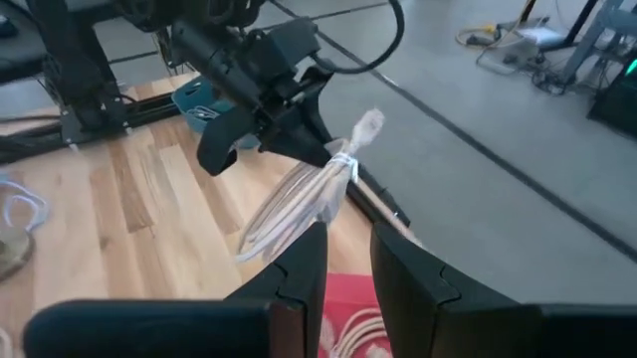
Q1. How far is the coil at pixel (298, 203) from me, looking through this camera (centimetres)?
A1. 23.4 cm

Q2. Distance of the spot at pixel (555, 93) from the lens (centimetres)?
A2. 254.3 cm

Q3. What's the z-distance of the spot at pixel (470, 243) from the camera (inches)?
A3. 61.5 in

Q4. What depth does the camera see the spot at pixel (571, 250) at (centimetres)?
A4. 155.3 cm

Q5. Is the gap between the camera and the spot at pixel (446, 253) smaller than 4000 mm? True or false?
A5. True

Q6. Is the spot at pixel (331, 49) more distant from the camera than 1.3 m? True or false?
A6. True

